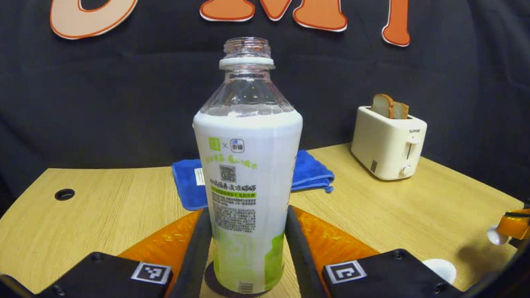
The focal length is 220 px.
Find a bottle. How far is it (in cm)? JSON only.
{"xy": [248, 169], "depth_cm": 10.0}
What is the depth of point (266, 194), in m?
0.10
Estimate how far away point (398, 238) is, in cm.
22.2
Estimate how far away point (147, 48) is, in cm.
42.4
